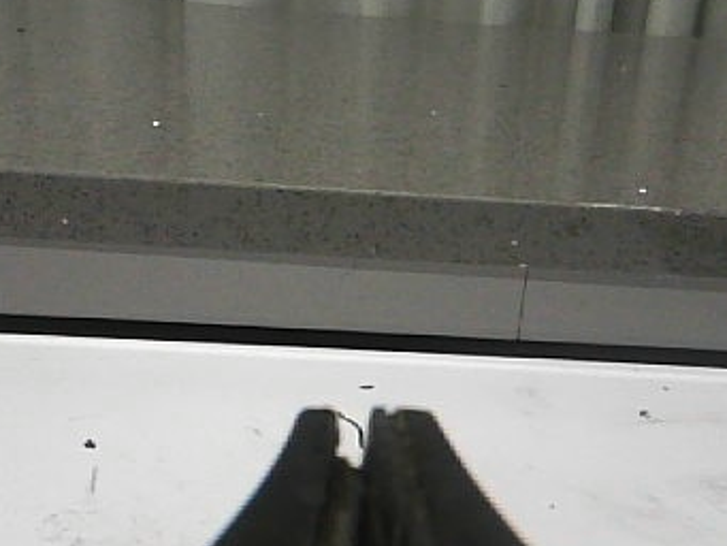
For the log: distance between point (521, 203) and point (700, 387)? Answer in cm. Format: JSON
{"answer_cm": 14.5}
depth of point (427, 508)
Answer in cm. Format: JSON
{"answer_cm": 9.6}
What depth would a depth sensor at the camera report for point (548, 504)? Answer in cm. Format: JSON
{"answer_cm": 46.7}
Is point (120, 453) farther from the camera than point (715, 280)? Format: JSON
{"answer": false}
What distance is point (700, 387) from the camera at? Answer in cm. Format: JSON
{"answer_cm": 58.3}
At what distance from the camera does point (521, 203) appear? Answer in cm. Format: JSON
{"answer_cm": 56.3}
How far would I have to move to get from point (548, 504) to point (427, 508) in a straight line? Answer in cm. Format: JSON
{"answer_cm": 38.7}
